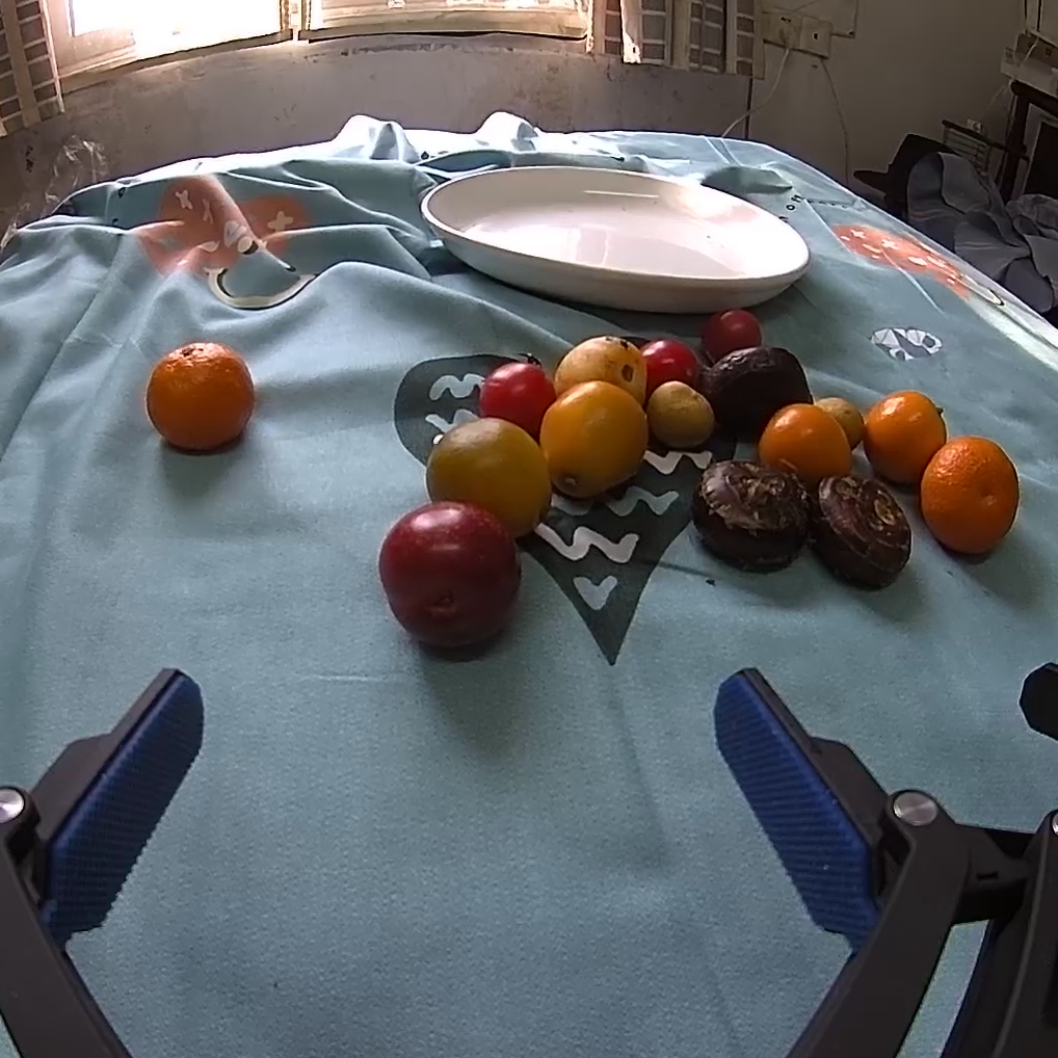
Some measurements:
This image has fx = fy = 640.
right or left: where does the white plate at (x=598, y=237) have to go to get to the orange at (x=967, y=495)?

right

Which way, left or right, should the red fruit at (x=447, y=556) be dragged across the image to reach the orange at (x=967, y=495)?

right

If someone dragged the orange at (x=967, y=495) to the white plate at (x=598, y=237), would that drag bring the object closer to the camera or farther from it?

farther

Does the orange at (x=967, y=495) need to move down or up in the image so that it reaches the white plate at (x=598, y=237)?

up

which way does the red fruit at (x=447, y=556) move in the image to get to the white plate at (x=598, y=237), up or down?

up

